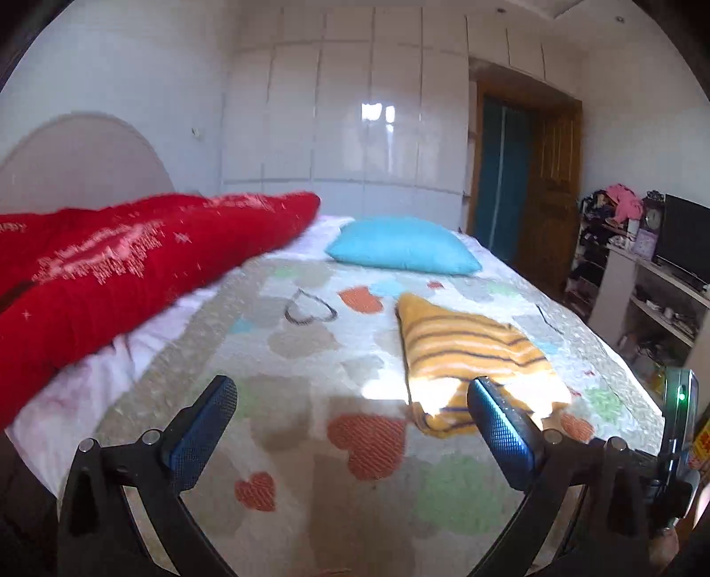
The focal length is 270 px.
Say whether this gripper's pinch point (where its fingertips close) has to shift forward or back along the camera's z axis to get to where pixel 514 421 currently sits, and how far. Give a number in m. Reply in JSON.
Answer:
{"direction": "back", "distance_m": 0.059}

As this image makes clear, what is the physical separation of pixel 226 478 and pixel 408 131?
232.4cm

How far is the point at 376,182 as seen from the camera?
206.9cm

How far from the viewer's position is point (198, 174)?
1.741 m

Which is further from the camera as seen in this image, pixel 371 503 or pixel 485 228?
pixel 485 228

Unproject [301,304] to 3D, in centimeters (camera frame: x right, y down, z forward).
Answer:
(-10.2, 1.4, 55.1)

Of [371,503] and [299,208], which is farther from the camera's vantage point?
[299,208]

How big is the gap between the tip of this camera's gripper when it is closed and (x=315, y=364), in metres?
0.262

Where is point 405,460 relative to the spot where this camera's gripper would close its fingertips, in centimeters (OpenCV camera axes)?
(5.4, 12.9, 10.5)

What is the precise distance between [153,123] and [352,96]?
149.7cm

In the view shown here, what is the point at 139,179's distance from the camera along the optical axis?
1.084 metres

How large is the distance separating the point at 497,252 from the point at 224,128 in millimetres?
3338

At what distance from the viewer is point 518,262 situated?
288.9 cm

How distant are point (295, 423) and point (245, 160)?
2363 mm

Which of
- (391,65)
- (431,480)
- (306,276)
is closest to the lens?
(431,480)

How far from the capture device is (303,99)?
1780 mm

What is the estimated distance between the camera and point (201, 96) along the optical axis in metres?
1.419

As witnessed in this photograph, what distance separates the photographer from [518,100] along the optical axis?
2.124 m

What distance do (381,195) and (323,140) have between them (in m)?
0.668

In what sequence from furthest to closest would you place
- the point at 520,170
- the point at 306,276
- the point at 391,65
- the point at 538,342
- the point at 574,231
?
the point at 520,170
the point at 574,231
the point at 391,65
the point at 306,276
the point at 538,342

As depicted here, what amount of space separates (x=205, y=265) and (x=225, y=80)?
2.258 m

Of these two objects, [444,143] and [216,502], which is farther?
[444,143]

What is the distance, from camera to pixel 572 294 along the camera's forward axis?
185.4 centimetres

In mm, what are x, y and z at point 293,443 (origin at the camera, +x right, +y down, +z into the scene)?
(-61, 153, 252)

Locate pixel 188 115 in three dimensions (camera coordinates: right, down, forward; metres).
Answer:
(-1.174, -1.308, 1.369)

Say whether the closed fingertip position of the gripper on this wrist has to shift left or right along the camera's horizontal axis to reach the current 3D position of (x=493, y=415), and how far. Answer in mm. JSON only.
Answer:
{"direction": "right", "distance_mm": 51}

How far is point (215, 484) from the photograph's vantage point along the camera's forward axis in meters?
0.185
